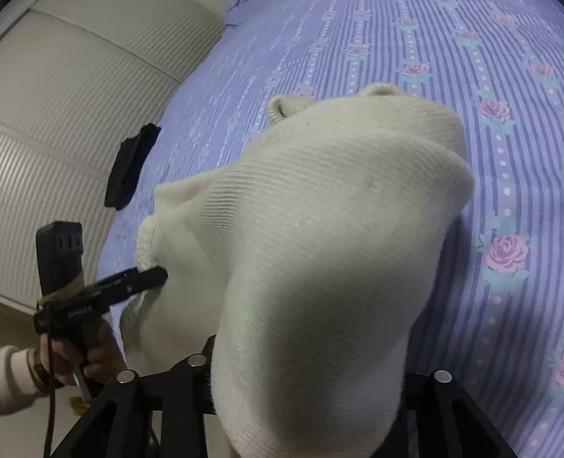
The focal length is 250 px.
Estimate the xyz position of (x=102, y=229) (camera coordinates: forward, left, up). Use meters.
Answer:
(1.208, 1.077, 0.014)

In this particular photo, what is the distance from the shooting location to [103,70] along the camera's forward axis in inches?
43.80

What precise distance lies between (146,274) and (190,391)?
0.161 metres

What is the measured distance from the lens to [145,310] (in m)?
0.194

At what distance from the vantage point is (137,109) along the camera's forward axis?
1350 mm

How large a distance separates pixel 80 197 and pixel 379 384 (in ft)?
5.301

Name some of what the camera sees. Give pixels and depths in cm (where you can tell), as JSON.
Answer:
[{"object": "pants", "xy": [318, 221]}, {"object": "white ribbed wardrobe", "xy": [60, 105]}, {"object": "dark garment", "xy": [131, 165], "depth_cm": 63.8}]

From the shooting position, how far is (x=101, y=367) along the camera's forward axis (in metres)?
0.189

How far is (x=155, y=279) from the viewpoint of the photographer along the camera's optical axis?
19.5cm

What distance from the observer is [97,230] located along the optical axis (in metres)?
1.181

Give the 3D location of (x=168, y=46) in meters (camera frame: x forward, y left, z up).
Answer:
(1.442, 0.905, 1.504)

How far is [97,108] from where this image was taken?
3.732 ft

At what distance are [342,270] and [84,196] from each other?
160.5 centimetres

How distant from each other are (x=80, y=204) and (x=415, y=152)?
5.277ft

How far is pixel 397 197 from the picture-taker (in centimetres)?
5.4
